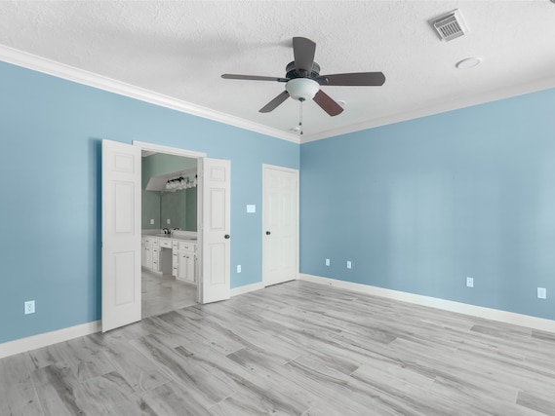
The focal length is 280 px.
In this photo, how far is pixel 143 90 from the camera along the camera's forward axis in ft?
12.1

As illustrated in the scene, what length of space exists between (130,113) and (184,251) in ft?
9.05

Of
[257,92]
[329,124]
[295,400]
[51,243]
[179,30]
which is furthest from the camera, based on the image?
[329,124]

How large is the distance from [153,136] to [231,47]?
179cm

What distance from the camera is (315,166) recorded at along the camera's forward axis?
5670 mm

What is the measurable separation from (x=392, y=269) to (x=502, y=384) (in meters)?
2.29

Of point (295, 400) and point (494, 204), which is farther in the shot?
point (494, 204)

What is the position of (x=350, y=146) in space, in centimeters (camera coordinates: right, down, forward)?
(133, -111, 509)

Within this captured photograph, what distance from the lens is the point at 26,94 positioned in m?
2.96

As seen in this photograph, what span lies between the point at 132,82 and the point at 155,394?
130 inches

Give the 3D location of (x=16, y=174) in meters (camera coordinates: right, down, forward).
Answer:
(-2.56, -0.33, 2.89)

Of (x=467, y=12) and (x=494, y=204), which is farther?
(x=494, y=204)

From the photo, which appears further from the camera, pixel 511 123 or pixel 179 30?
pixel 511 123

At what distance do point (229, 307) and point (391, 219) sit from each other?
2.85 metres

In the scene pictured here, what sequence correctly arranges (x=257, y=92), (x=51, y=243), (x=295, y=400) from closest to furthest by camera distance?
(x=295, y=400) → (x=51, y=243) → (x=257, y=92)

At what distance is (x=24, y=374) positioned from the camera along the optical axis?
250 centimetres

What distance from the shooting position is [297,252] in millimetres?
5867

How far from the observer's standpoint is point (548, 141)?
10.5ft

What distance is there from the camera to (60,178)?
10.3 ft

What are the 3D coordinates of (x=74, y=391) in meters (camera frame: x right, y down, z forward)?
(-1.56, 1.42, 2.26)

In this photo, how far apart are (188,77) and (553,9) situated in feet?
11.0

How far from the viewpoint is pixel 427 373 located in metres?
2.39

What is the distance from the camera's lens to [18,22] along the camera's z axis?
7.93 ft
